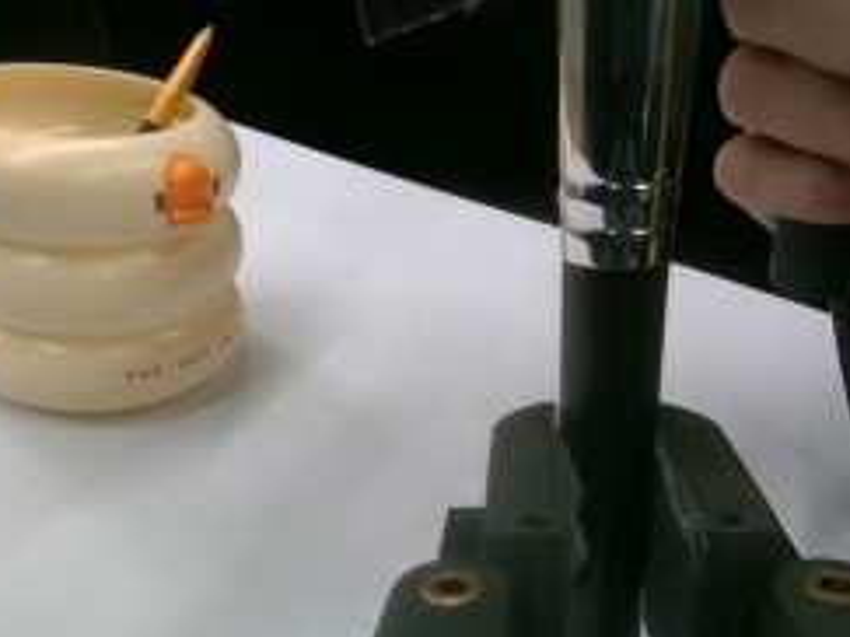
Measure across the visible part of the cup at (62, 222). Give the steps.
Physical span ≈ 12.8 cm
Opposite edges: (62, 64), (62, 411)
Apparent span = 411 - 64 = 347 px
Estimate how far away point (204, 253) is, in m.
0.263
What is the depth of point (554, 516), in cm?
7.9
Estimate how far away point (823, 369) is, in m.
0.411
